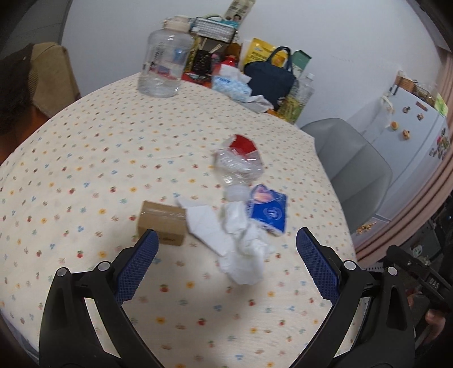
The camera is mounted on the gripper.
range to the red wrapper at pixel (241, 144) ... 0.26 metres
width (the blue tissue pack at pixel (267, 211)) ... 0.06 metres
